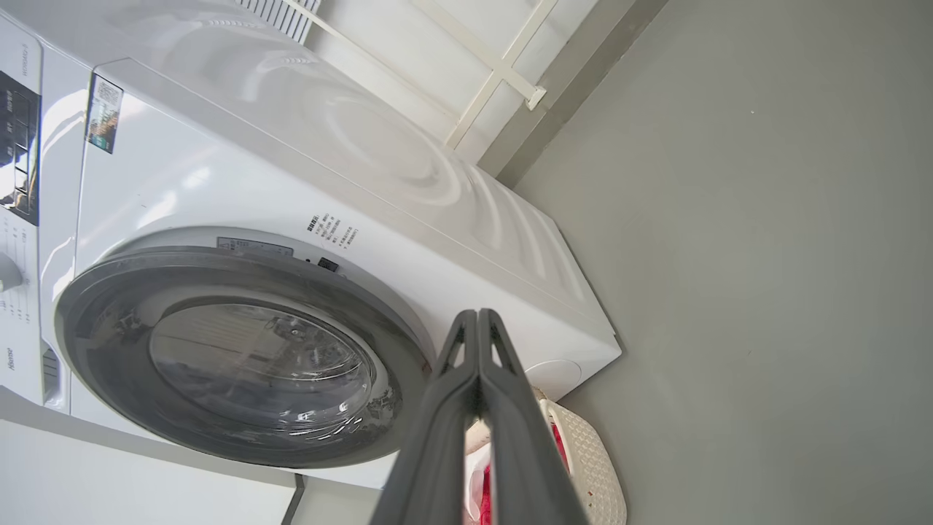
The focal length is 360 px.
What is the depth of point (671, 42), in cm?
91.0
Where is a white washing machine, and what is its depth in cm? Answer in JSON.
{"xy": [254, 241], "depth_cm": 41.5}
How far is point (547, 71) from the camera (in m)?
1.358
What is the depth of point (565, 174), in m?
1.107
